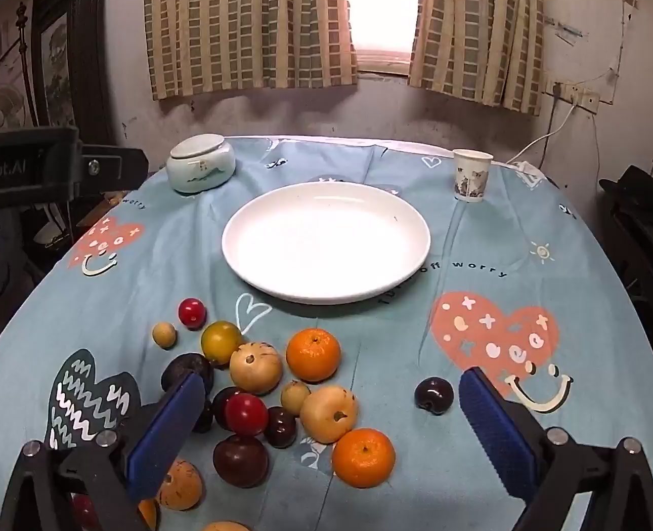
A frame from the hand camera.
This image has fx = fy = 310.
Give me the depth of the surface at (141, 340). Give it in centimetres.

27.9 centimetres

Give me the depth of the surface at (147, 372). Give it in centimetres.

25.3 centimetres

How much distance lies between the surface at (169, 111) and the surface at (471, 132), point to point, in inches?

51.0 inches

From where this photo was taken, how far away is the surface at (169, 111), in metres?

1.186 metres

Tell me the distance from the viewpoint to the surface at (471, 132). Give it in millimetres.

998 millimetres

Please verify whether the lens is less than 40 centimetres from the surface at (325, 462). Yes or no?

Yes

